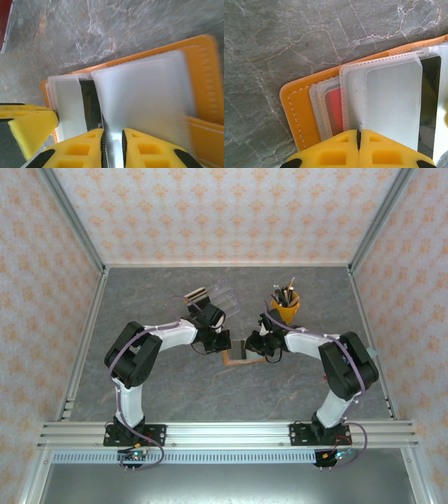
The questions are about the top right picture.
the dark card near (429,99) forward distance from tips along the gripper's axis = 3 centimetres
the red card near (334,109) left-right relation to gripper = left
Gripper-view vertical move to the red card near (334,109) = up
the dark card near (429,99) side relative to gripper (left/right) = right
